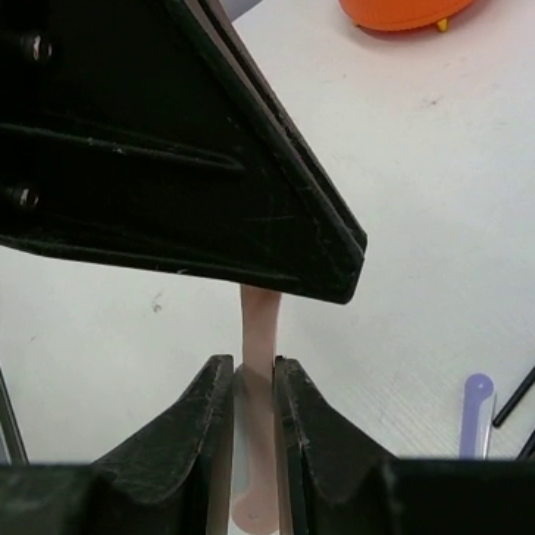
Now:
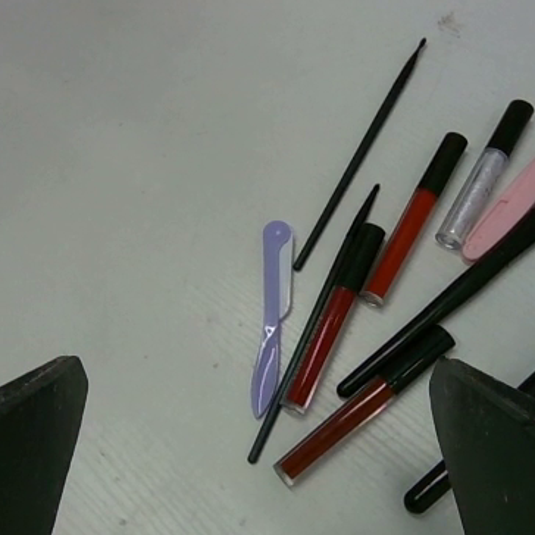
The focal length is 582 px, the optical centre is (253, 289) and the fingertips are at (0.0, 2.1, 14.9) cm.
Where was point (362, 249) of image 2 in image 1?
out of view
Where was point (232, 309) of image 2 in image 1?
[425, 452]
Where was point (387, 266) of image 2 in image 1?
out of view
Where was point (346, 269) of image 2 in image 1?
out of view
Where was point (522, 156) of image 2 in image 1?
out of view
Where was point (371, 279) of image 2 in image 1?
out of view
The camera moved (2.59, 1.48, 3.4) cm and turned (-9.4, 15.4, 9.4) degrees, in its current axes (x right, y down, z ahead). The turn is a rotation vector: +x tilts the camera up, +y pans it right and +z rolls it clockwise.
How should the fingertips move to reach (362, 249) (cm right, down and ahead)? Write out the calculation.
Same point in image 1: out of view, so can't triangulate
Depth ≈ 29.3 cm
Right of the camera = (x - centre x) × depth / focal length = (362 - 253) × 29.3 / 582 = 5.5 cm
Down from the camera = (y - centre y) × depth / focal length = (249 - 289) × 29.3 / 582 = -2.0 cm
From the fingertips = (right, down, depth) - fingertips = (5.5, -2.0, 29.3) - (0.0, 2.1, 14.9) = (5.5, -4.1, 14.4) cm
If I closed now, would that point be between the fingertips? no
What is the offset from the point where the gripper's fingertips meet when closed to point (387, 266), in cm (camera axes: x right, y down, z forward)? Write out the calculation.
Same point in image 1: out of view, so can't triangulate
Depth ≈ 28.9 cm
Right of the camera = (x - centre x) × depth / focal length = (387 - 253) × 28.9 / 582 = 6.7 cm
Down from the camera = (y - centre y) × depth / focal length = (266 - 289) × 28.9 / 582 = -1.1 cm
From the fingertips = (right, down, depth) - fingertips = (6.7, -1.1, 28.9) - (0.0, 2.1, 14.9) = (6.7, -3.2, 14.0) cm
If I closed now, would that point be between the fingertips? no
